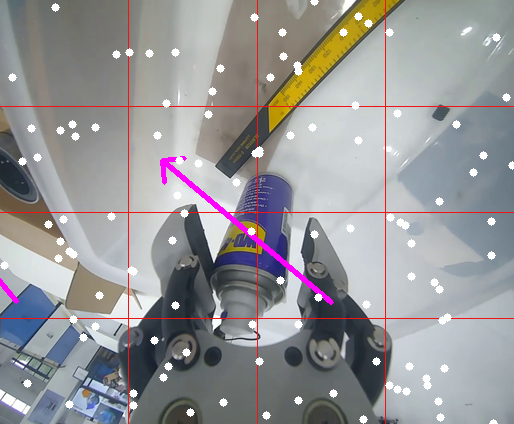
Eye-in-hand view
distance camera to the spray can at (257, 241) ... 0.109 metres
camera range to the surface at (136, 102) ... 0.132 metres
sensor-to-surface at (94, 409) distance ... 3.548 metres
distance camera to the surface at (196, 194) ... 0.189 metres
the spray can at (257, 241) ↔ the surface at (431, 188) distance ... 0.143 metres
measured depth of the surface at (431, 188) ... 0.141 metres
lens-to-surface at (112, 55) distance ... 0.096 metres
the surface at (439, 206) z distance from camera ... 0.149 metres
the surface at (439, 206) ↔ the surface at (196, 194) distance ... 0.212 metres
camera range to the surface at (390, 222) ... 0.168 metres
